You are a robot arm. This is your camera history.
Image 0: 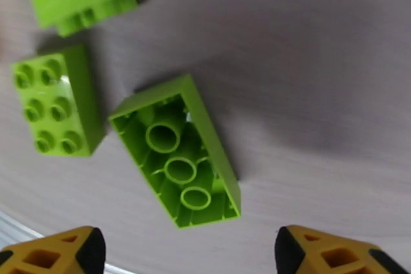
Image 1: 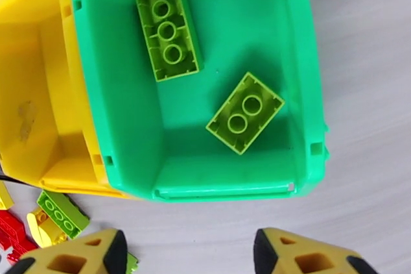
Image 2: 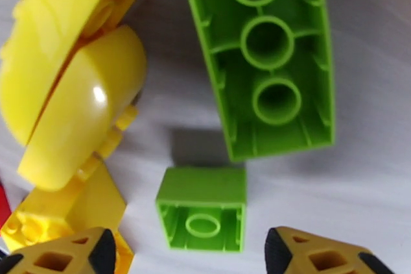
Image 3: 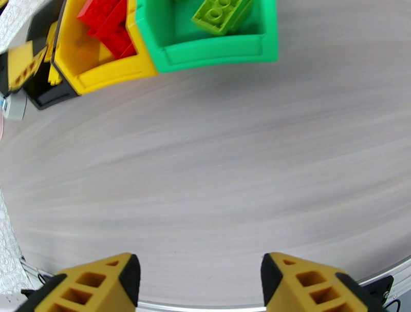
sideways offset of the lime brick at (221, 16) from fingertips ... Right: 0.013 metres.
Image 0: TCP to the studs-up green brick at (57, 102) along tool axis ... 0.034 metres.
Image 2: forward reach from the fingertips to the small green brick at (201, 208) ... 0.010 metres.
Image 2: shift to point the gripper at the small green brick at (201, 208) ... Right: 0.000 metres and up: 0.009 metres.
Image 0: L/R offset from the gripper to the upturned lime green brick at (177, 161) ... Left: 0.010 metres.
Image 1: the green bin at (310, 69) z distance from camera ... 0.112 metres.
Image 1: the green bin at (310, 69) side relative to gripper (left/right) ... Right.
